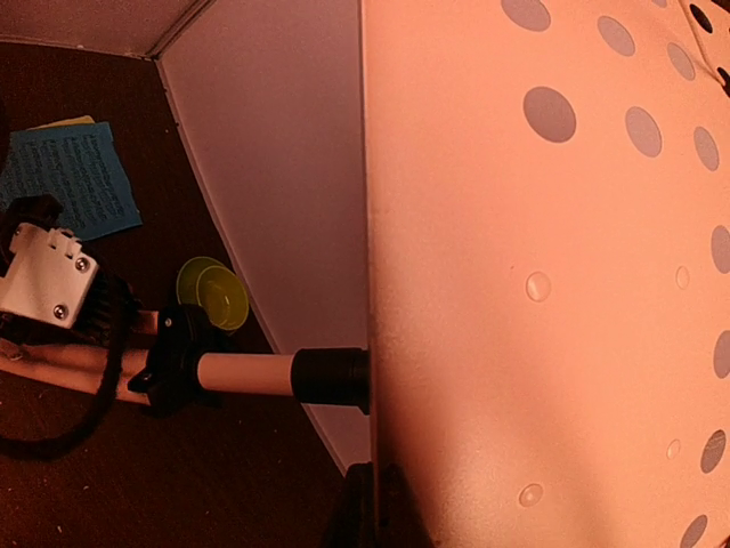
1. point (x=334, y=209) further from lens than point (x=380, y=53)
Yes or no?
Yes.
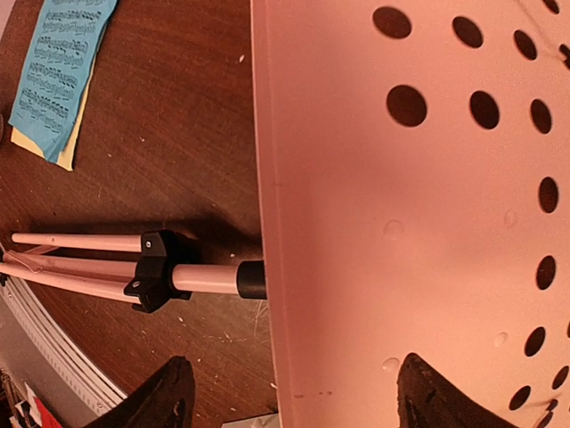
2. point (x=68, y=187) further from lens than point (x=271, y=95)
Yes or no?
Yes.
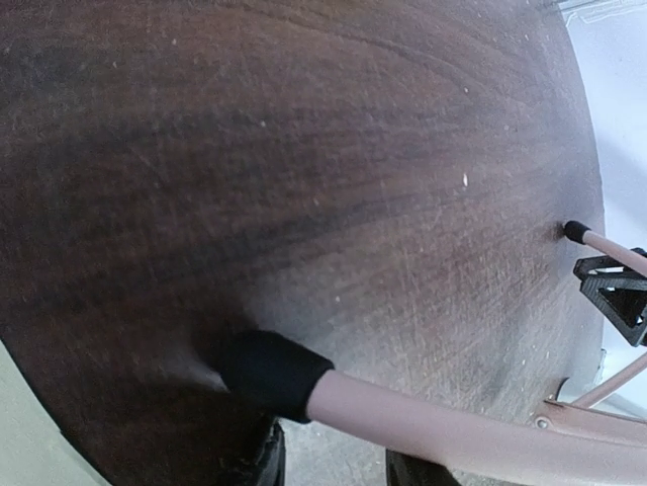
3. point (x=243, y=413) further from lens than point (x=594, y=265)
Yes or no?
No.
